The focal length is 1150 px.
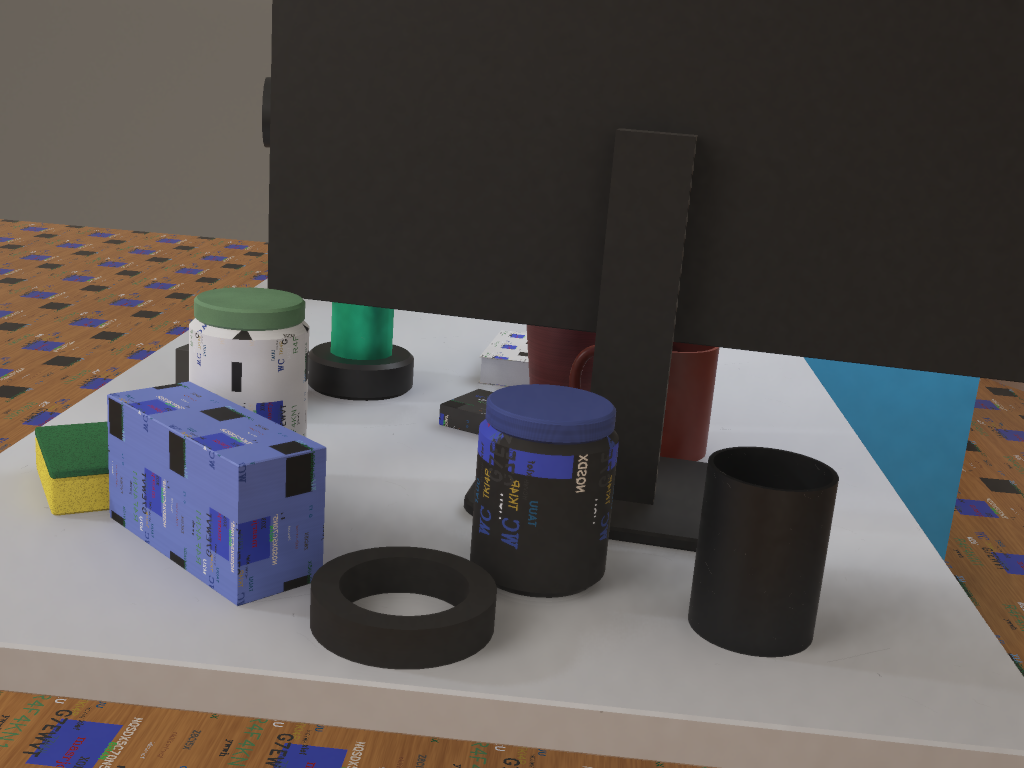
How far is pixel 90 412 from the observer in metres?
0.995

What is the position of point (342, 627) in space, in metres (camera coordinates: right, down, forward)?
(-0.092, 0.133, 0.626)

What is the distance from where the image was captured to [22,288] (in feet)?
13.645

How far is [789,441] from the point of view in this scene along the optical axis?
106.5 centimetres

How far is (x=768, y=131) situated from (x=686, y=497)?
27.8 centimetres

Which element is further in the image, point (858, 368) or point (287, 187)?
point (858, 368)

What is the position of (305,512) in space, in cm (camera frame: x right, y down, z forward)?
(-12.5, 7.8, 69.6)

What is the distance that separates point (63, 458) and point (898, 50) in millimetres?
633

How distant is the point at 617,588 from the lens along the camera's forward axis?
2.428 feet

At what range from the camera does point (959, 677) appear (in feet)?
2.171

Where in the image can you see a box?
(217, 489)

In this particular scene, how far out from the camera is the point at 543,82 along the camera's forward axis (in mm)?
820

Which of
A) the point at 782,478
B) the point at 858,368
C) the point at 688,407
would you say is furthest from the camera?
the point at 858,368

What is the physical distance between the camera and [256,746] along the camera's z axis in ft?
5.216

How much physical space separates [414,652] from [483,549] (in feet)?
0.378

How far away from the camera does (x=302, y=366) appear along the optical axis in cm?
81.3

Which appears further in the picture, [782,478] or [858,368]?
[858,368]

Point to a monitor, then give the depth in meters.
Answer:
(662, 186), 0.797 meters

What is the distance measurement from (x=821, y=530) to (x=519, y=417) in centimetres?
18.7
